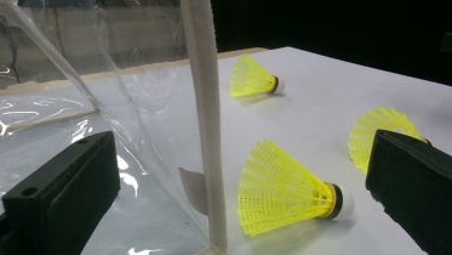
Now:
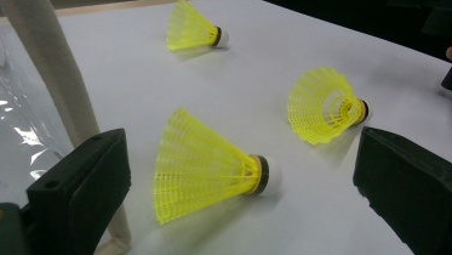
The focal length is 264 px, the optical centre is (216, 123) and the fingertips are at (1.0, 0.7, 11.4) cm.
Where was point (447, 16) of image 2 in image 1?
out of view
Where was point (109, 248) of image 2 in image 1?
[210, 253]
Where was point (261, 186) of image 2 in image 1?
[336, 210]
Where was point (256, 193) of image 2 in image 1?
[330, 217]
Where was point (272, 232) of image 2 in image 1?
[349, 254]
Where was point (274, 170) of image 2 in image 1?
[347, 196]
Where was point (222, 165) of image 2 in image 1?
[300, 189]
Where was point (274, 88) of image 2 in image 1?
[332, 128]
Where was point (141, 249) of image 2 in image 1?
out of view
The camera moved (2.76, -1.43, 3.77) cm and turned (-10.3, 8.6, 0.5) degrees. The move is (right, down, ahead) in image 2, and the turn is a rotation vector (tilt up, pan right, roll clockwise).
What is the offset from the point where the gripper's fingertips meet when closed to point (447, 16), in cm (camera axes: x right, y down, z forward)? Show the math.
In image 1: out of view, so can't triangulate
Estimated depth ≈ 23.8 cm
Right of the camera ≈ 21.1 cm
Down from the camera ≈ -9.8 cm
From the fingertips = (right, down, depth) − fingertips = (21.1, -9.8, 23.8) − (1.0, 0.7, 11.4) = (20.1, -10.5, 12.4) cm
Between the fingers? no
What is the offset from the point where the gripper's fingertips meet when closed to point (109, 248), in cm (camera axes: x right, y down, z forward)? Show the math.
In image 1: (210, 253)
Lens distortion: small
With the camera's turn undone = (210, 253) rotated by (10.3, -8.6, -0.5) degrees = (172, 200)
Disparity in x = 172 − 109 = 63 px
Pixels from centre = 172 − 216 = -44 px
Depth = (focal length × move right − pixels from centre × move ahead) ÷ disparity = (264 × 2.76 − (-44) × 3.77) ÷ 63 = (728.64 − (-165.88)) ÷ 63 = 894.52 ÷ 63 = 14.2 cm
Right of the camera = (x − centre x) × depth ÷ focal length = (109 − 216) × 14.2 ÷ 264 = -5.8 cm
Down from the camera = (y − centre y) × depth ÷ focal length = (248 − 123) × 14.2 ÷ 264 = 6.7 cm
From the fingertips = (right, down, depth) − fingertips = (-5.8, 6.7, 14.2) − (1.0, 0.7, 11.4) = (-6.8, 6.0, 2.8) cm
Between the fingers? no
